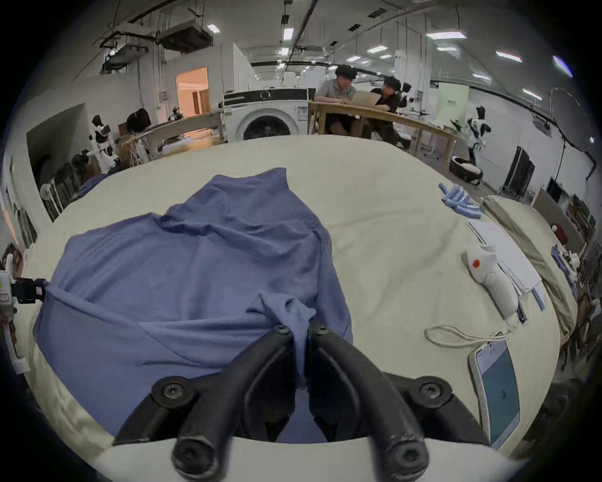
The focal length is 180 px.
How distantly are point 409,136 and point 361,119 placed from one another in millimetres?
2385

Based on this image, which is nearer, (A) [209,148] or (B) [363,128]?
(A) [209,148]

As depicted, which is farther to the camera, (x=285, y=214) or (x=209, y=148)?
(x=209, y=148)

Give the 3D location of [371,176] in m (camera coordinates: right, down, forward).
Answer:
(0.175, -0.162, 0.405)

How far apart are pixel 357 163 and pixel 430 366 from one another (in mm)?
509

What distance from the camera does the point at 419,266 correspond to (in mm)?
199

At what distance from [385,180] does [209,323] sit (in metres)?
0.455

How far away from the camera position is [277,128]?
112.2 cm

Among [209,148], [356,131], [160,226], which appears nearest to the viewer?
[160,226]

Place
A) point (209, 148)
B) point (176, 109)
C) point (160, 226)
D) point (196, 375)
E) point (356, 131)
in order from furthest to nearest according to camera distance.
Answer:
point (176, 109) > point (356, 131) > point (209, 148) > point (160, 226) > point (196, 375)

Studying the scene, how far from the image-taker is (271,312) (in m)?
0.172

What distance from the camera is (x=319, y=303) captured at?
0.195m

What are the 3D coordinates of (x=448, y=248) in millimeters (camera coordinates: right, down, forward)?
(238, 12, 223)

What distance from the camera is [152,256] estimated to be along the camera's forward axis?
189mm

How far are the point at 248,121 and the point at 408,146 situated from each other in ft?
12.074

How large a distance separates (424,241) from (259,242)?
9.96 inches

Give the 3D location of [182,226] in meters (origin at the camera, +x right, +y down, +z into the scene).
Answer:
(-0.169, -0.021, 0.219)

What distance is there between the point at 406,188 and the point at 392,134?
6.592 feet

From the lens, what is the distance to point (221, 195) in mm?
262

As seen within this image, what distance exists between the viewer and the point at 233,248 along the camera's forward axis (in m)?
0.259

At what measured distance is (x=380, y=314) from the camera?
0.508 feet

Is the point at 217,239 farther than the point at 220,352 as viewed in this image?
Yes

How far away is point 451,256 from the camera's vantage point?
0.210 m
